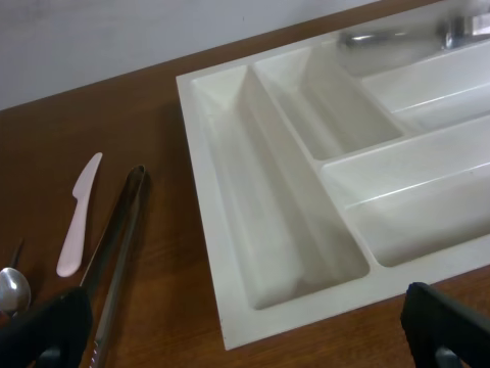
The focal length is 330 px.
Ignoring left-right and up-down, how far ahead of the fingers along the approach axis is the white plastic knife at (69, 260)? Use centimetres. 16.2
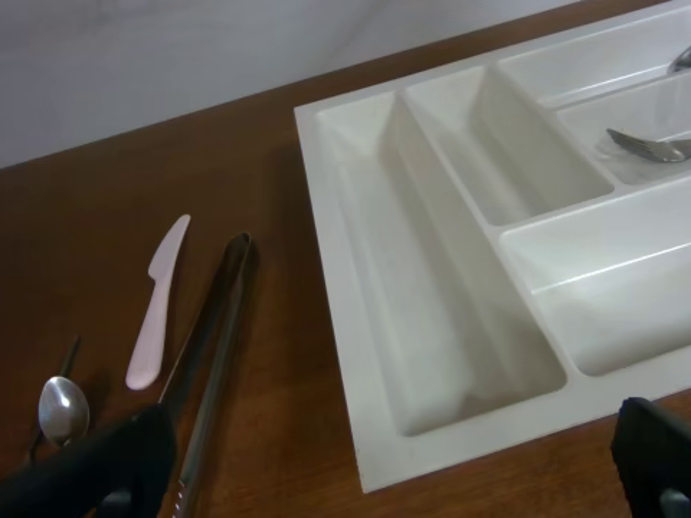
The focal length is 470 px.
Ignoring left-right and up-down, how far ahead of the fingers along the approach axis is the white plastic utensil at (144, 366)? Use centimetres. 16.5
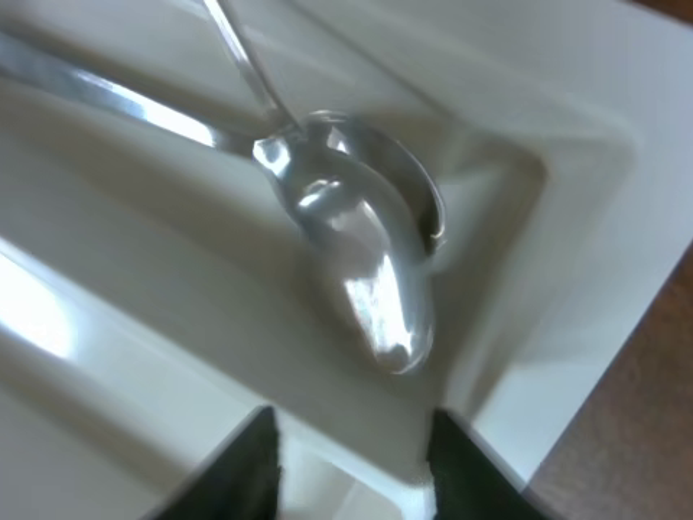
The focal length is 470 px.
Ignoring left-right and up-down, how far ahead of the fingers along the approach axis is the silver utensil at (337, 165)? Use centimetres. 7.5
